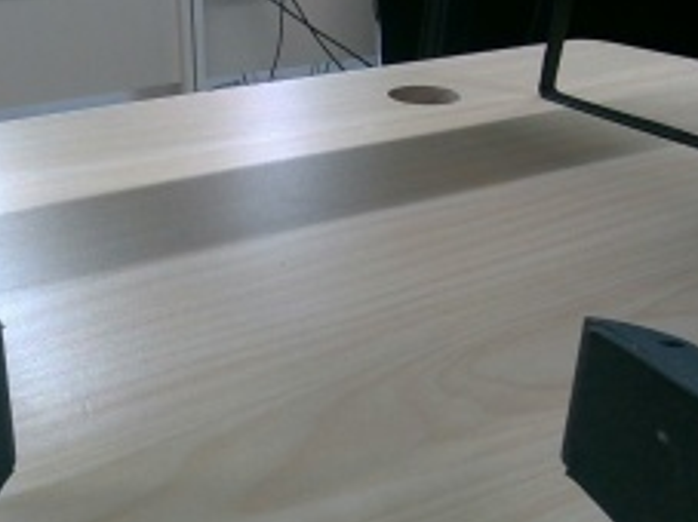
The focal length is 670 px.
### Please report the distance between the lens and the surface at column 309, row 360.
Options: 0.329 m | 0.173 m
0.173 m

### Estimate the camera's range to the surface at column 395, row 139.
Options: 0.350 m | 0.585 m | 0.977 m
0.350 m

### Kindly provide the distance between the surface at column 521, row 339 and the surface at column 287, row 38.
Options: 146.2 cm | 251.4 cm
146.2 cm

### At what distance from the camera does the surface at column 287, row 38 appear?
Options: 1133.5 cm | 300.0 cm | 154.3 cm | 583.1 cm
154.3 cm

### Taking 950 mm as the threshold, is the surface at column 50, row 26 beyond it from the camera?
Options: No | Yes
Yes

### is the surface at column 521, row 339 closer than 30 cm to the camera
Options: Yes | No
Yes

